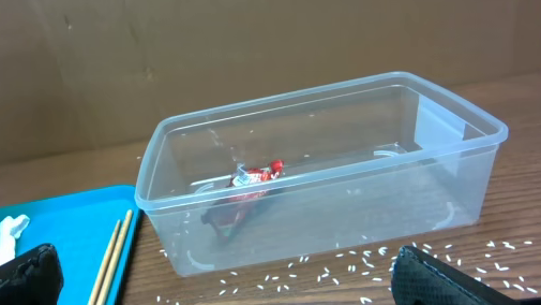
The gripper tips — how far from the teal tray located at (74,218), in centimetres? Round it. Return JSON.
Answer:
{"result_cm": 42}
